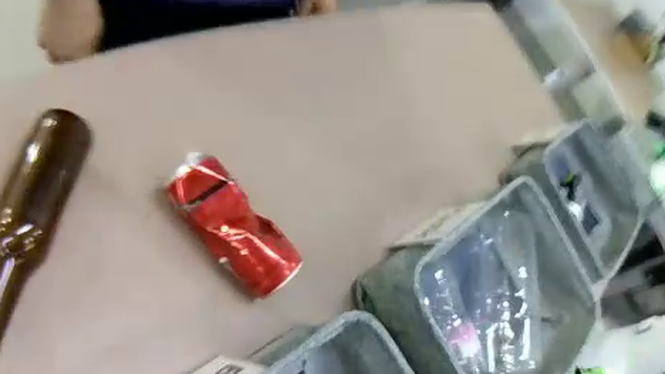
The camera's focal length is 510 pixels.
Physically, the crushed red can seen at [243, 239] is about 13.1 cm in length.
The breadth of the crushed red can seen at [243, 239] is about 5.0 cm.
